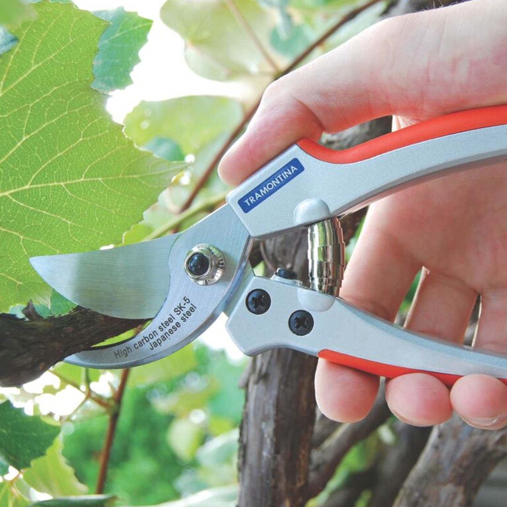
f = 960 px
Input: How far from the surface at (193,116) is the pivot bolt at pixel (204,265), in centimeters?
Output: 17.2 centimeters or so.
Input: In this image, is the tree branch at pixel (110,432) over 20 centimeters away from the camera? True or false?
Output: True.
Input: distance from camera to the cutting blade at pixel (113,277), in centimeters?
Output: About 30.5 centimeters.
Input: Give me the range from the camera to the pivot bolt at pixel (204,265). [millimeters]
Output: 312 millimeters or so.
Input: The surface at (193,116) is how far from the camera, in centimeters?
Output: About 46.8 centimeters.
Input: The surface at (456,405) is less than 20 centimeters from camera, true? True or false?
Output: False.
